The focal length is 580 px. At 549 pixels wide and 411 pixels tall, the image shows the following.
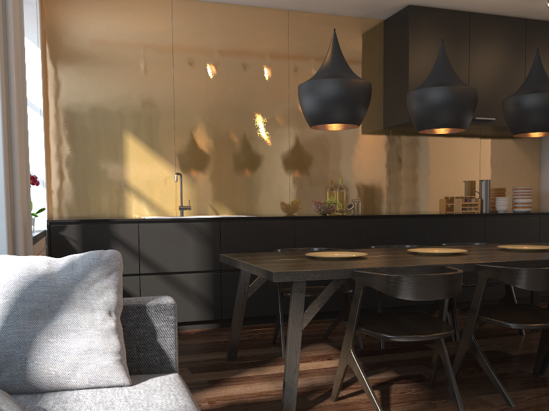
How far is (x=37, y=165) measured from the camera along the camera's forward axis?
14.5 ft

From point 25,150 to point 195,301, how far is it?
1.96 meters

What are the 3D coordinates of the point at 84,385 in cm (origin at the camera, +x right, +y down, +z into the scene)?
(-56, 53, 168)

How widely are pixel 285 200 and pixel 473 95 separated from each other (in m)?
2.46

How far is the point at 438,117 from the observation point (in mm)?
3374

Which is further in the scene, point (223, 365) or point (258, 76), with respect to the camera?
point (258, 76)

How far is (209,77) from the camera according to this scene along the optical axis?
533 centimetres

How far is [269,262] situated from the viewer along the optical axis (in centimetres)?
301

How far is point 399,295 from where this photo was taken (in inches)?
98.7

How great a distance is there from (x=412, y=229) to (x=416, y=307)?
714 mm

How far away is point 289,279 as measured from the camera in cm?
262

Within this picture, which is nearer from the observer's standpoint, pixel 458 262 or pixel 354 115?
pixel 458 262

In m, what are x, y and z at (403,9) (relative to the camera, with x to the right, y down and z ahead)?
(1.19, -1.80, 5.50)

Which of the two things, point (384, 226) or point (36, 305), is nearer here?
point (36, 305)

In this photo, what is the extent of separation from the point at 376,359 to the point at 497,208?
3129mm

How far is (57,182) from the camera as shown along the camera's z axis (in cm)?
492

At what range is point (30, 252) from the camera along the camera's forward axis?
3.03m

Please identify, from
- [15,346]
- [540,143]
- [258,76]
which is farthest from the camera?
[540,143]

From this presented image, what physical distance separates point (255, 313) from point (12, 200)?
8.67ft

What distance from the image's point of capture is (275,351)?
3.86 meters

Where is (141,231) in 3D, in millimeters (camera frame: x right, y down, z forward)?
(-1006, 197, 4438)

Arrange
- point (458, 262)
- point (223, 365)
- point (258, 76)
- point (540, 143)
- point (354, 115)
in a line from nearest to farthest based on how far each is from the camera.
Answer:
point (458, 262), point (354, 115), point (223, 365), point (258, 76), point (540, 143)

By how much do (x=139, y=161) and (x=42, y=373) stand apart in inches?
143
